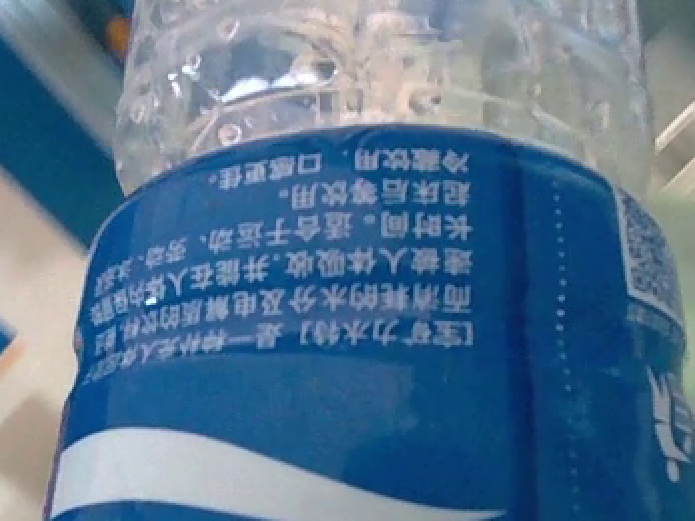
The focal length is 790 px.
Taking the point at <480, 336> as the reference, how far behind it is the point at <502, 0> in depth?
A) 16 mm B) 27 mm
B)
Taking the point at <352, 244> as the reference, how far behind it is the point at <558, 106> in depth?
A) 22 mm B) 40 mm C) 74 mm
A)
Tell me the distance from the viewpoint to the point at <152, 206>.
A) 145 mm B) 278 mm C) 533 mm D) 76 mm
D)
